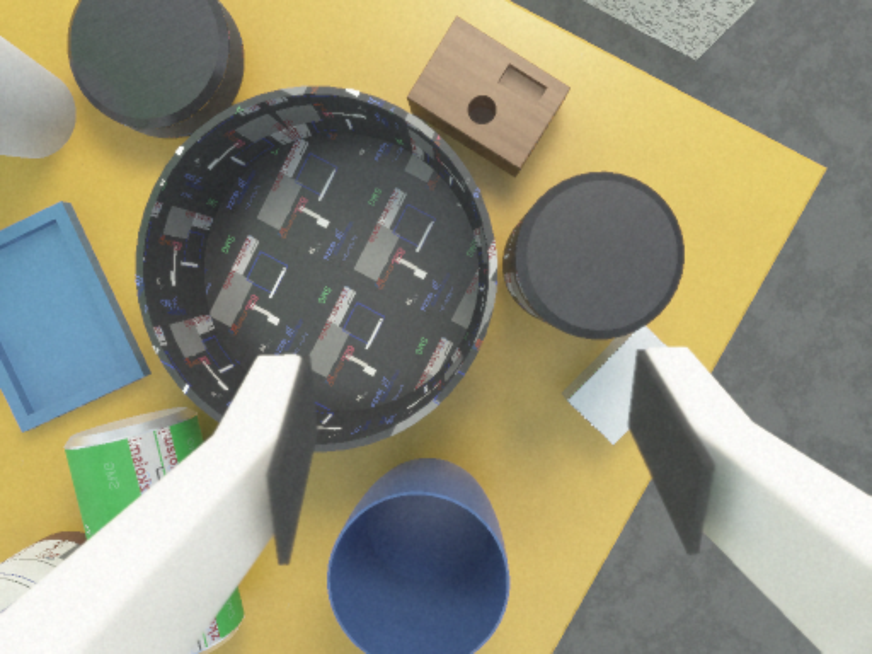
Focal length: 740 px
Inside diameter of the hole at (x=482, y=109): 0.6 inches
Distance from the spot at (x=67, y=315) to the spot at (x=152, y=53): 6.1 inches
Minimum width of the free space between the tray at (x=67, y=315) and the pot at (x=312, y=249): 1.6 inches
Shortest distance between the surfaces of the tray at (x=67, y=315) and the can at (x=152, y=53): 2.2 inches
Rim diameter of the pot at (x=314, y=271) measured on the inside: 6.3 inches
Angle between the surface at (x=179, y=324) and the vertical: 2°
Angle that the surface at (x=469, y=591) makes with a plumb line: 5°
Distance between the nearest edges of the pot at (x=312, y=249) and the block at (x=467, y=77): 0.5 inches
